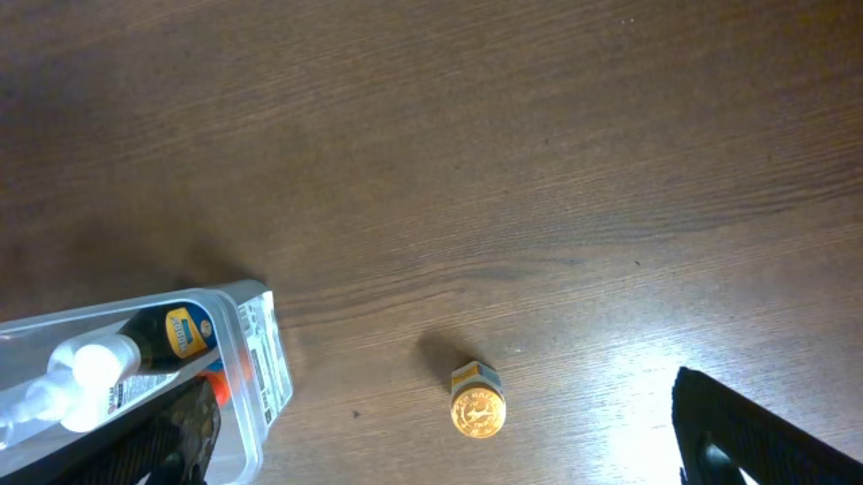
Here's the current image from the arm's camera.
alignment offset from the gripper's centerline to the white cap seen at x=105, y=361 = 19.1 centimetres left, 10.0 centimetres down
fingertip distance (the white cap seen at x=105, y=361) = 25.2 centimetres
